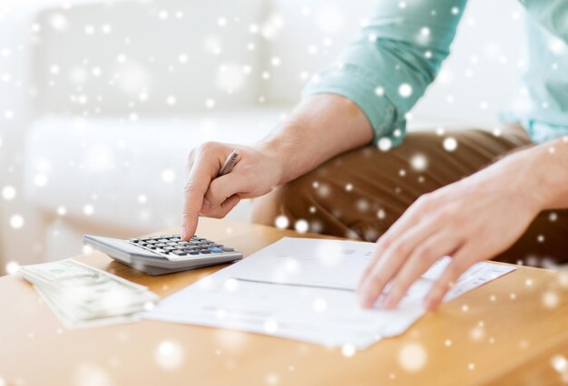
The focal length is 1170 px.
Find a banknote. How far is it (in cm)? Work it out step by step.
Location: (88, 294)
Endpoints: (19, 270), (150, 306)
Size in pixels = √((150 - 19)² + (306 - 270)²) = 136 px
Physical size ≈ 12.4 cm
Distance = focal length × physical size / size in pixels = 1170 × 12.4 / 136 = 106.7 cm
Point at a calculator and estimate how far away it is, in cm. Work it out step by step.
Location: (164, 253)
Endpoints: (83, 240), (240, 256)
Size in pixels = √((240 - 83)² + (256 - 240)²) = 158 px
Physical size ≈ 15.8 cm
Distance = focal length × physical size / size in pixels = 1170 × 15.8 / 158 = 117.0 cm
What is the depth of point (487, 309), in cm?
103.7
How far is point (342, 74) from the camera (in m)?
1.53
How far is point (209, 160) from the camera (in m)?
1.25
